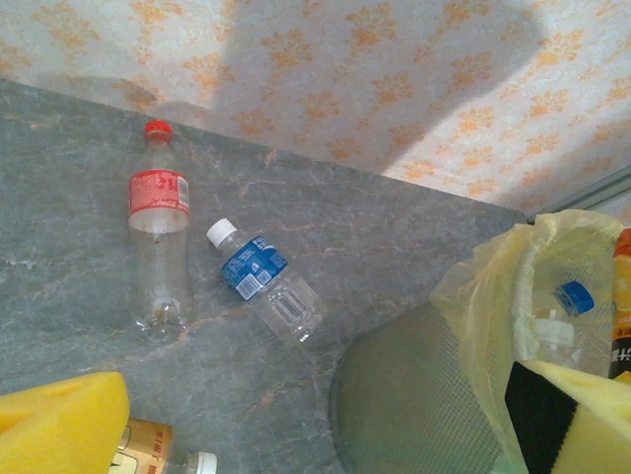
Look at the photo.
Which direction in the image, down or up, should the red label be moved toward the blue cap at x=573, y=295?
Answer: down
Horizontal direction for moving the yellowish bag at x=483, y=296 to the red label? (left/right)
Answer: left
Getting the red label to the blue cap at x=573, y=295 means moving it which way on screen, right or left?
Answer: right
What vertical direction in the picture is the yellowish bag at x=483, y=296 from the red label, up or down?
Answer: down
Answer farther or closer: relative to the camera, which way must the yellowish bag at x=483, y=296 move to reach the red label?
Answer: farther
